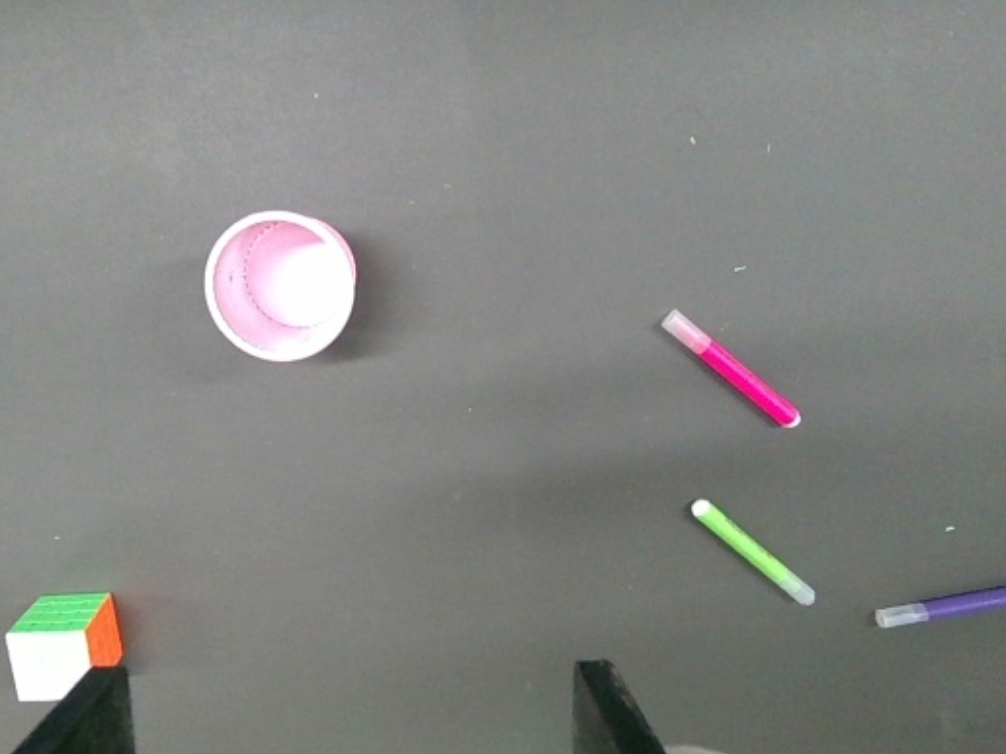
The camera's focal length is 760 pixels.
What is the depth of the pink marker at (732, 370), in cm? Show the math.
Actual span ≈ 13.1 cm
Endpoints: (668, 317), (798, 424)
Span in pixels = sqrt((798 - 668)^2 + (424 - 317)^2) = 168 px
Depth = focal length * actual span / span in pixels = 760 * 13.1 / 168 = 59.3 cm
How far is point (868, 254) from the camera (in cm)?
54.7
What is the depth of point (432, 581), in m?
0.619
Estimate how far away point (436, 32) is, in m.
0.506
